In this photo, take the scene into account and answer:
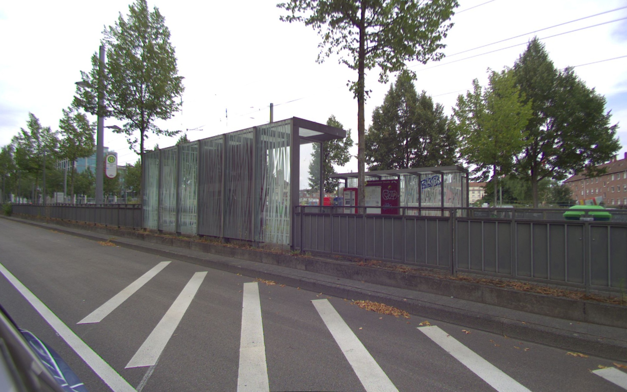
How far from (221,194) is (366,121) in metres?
3.99

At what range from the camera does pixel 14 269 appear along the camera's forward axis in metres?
7.30

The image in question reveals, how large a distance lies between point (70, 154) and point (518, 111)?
77.0ft

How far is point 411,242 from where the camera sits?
489 centimetres

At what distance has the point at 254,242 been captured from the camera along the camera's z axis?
7278 millimetres

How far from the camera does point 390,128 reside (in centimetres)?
2850

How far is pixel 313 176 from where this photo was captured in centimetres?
3606

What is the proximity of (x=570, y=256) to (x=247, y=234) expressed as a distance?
575 cm

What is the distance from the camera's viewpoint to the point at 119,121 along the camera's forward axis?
12.3 meters

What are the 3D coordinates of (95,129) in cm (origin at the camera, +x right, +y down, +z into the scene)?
(-1253, -372, 1912)

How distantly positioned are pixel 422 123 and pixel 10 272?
26806 mm

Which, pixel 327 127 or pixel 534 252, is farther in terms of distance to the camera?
pixel 327 127

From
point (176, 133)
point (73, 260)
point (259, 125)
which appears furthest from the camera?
point (176, 133)

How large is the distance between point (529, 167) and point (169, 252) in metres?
25.3

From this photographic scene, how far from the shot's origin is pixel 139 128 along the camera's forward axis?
41.3 ft

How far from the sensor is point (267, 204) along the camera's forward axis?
7.11 m

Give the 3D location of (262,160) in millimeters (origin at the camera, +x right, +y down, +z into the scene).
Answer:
(-1058, -758, 7418)

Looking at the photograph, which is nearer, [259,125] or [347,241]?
[347,241]

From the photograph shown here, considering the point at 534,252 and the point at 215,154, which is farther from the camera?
the point at 215,154

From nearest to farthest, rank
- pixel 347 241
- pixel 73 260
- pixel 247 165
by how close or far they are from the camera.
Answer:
pixel 347 241
pixel 247 165
pixel 73 260

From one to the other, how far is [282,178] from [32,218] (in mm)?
26056

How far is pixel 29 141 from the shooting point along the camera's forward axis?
83.5 feet

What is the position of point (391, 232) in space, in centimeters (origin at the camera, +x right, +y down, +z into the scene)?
(129, 58, 511)
